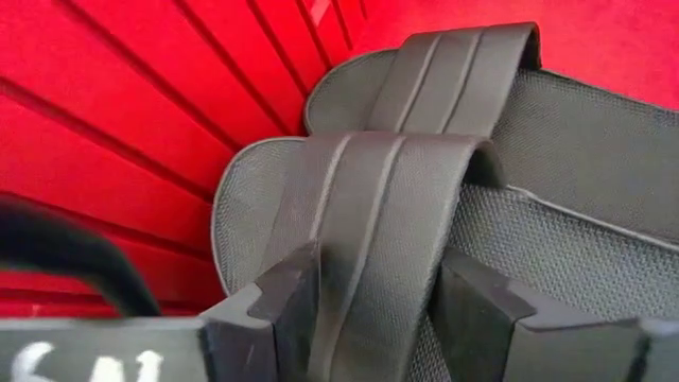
From the camera's viewpoint, is pixel column 372, row 328 closer in than pixel column 590, row 22?
yep
How far apart are pixel column 228, row 19 and pixel column 372, row 328 in real space, point to point, in inches?
approximately 6.2 inches
Is pixel column 640, row 189 at a shallower depth than pixel column 299, row 228?
nope
Is it the case that pixel column 228, row 19 is closer to the camera than pixel column 271, row 282?
nope
How far into the scene is pixel column 201, row 277, counting from the camera, in inches?
approximately 8.2 inches
Please determine how far apart pixel column 201, row 277 and pixel column 299, row 228 are. [inches]
approximately 4.7 inches
Distance between pixel column 640, row 189 and pixel column 271, row 282 please
[inches]
approximately 7.6 inches
